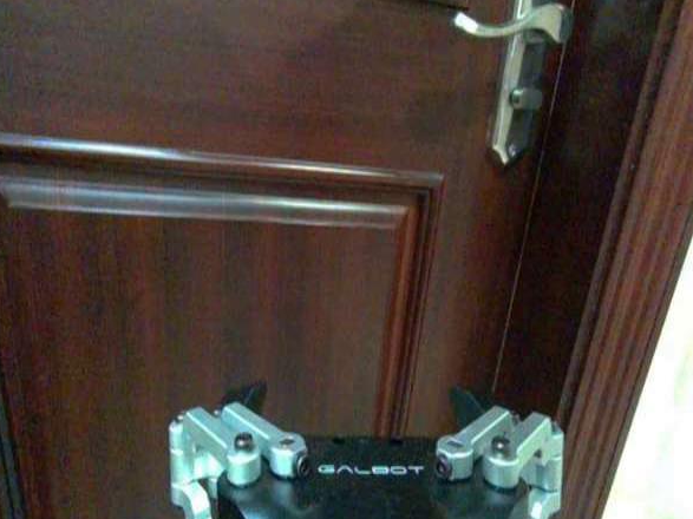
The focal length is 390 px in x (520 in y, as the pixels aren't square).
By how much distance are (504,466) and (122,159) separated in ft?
1.122

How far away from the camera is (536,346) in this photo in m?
0.432

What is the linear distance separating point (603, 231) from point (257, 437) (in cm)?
35.1

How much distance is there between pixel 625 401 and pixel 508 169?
212 millimetres

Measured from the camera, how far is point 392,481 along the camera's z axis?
127 millimetres

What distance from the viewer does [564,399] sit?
1.316ft

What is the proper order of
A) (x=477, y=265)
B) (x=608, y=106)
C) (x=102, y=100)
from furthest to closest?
(x=477, y=265) → (x=608, y=106) → (x=102, y=100)

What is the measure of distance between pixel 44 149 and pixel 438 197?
364 millimetres

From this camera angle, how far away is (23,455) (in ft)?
1.222

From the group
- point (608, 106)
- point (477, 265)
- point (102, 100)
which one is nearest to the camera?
point (102, 100)

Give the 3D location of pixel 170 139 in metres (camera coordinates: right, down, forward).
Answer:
(-0.156, -0.080, 0.335)

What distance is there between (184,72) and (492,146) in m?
0.306

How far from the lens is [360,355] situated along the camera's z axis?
0.438 m

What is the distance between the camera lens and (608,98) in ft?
1.157

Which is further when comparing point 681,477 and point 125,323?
point 681,477

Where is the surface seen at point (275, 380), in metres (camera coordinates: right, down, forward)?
(-0.079, 0.101, 0.421)

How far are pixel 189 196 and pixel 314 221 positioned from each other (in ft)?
0.391

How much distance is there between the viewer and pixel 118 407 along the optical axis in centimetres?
38.6

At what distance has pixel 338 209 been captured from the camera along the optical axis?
0.387 m

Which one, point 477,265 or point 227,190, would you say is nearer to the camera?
point 227,190

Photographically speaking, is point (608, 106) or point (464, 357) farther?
point (464, 357)

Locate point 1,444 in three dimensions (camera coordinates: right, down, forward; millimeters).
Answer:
(-337, 135, 362)

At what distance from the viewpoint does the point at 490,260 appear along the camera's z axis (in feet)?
1.463
